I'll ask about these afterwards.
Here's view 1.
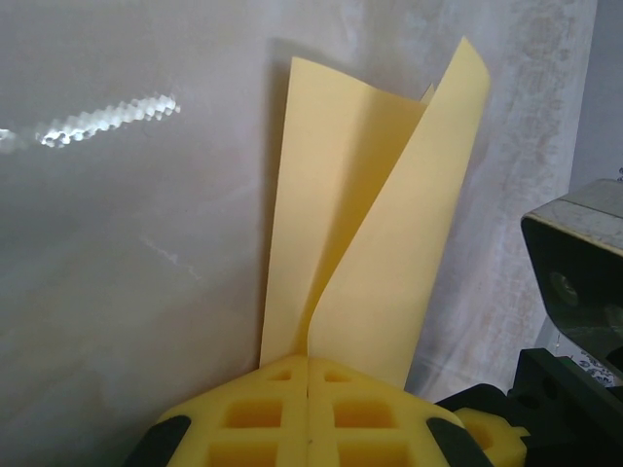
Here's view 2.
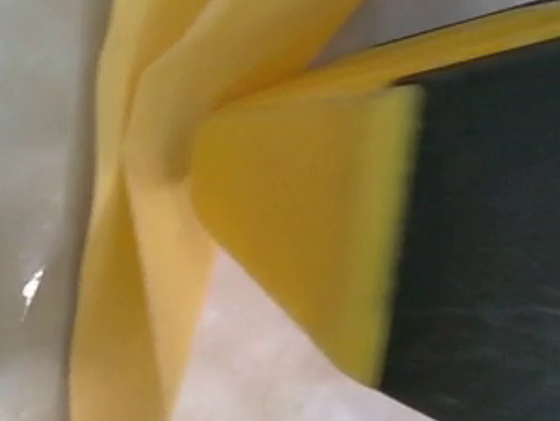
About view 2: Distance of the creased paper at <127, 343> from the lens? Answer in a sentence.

The distance from the camera to the creased paper at <127, 343> is 0.114 meters.

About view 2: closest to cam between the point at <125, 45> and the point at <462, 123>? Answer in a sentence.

From the camera's viewpoint, the closer of the point at <125, 45> and the point at <462, 123> is the point at <462, 123>.

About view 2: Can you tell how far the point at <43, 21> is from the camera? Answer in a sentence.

The point at <43, 21> has a depth from the camera of 0.094 meters.

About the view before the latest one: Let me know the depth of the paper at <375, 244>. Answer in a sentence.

The range from the camera to the paper at <375, 244> is 0.098 meters.

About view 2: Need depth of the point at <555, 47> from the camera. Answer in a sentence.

The distance from the camera to the point at <555, 47> comes out to 0.067 meters.

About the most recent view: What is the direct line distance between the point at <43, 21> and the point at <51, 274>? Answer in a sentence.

The segment joining the point at <43, 21> and the point at <51, 274> has a length of 0.034 meters.

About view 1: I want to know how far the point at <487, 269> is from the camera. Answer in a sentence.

The camera is separated from the point at <487, 269> by 0.219 meters.

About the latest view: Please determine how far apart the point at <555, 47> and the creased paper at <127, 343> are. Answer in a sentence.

The distance of the point at <555, 47> from the creased paper at <127, 343> is about 0.077 meters.

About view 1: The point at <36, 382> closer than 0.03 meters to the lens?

no

